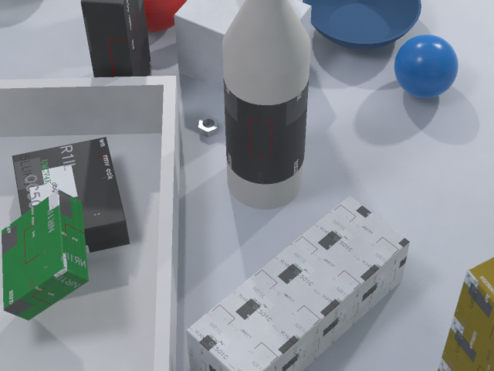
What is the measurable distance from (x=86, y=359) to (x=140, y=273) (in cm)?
9.8

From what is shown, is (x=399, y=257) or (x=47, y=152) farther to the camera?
(x=47, y=152)

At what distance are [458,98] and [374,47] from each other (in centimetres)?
10.6

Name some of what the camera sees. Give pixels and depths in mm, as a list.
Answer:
- bowl (363, 21): 1155 mm
- box (43, 256): 848 mm

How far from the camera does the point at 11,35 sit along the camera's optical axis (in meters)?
1.151

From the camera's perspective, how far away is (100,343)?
902 mm

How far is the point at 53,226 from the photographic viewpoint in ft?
2.809

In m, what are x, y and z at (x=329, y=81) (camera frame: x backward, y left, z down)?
(-1.103, -0.090, -0.113)

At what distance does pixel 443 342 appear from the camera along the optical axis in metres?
0.903

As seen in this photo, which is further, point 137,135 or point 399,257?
point 137,135

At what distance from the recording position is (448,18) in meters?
1.163

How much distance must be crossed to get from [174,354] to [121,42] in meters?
0.307

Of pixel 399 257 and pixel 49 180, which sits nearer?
pixel 399 257

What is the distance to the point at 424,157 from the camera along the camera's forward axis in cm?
103.6

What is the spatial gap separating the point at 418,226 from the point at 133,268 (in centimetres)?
27.7

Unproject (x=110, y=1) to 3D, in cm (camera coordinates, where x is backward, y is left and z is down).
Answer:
(-94.1, 12.6, -17.0)

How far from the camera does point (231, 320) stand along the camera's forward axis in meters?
0.845

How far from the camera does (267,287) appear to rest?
2.836 ft
